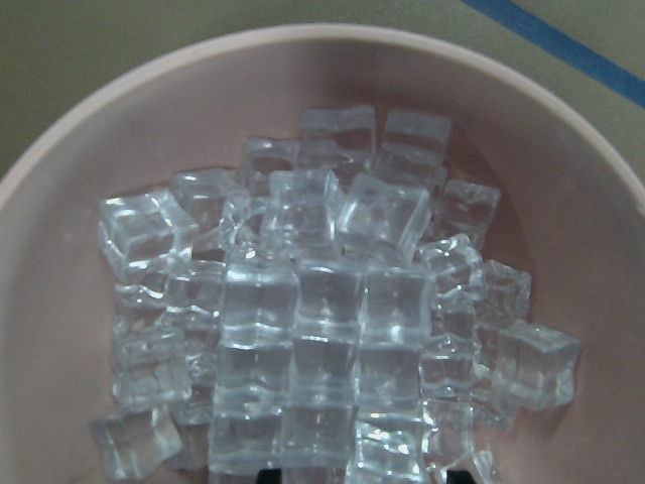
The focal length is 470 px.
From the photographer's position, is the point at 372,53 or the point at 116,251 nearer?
the point at 372,53

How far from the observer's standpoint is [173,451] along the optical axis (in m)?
0.173

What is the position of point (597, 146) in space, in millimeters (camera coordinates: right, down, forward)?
(67, -23, 114)

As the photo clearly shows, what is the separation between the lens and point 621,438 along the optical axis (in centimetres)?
14.2

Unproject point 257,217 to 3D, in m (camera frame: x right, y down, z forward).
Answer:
(-0.022, -0.008, 0.153)

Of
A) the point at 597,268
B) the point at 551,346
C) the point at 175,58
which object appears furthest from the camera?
the point at 551,346

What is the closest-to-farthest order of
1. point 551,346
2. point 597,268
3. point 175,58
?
point 175,58 < point 597,268 < point 551,346

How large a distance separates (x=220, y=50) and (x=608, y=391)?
0.152 meters

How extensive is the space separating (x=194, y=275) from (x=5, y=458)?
0.244ft

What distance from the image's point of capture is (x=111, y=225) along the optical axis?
150mm

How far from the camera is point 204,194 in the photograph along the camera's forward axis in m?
0.158

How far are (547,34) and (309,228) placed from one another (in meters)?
0.143

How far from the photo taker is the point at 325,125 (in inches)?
5.85

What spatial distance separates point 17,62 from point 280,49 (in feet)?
0.495

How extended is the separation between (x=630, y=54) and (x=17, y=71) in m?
0.265

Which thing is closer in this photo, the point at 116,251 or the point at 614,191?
the point at 614,191

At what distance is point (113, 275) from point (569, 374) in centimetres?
16.1

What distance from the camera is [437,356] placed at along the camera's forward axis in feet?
0.537

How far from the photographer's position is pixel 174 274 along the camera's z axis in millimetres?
159

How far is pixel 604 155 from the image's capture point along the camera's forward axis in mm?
114

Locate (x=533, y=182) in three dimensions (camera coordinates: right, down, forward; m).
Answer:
(0.064, -0.018, 0.141)

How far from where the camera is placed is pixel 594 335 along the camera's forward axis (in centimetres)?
15.0

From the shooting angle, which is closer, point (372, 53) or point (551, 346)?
point (372, 53)
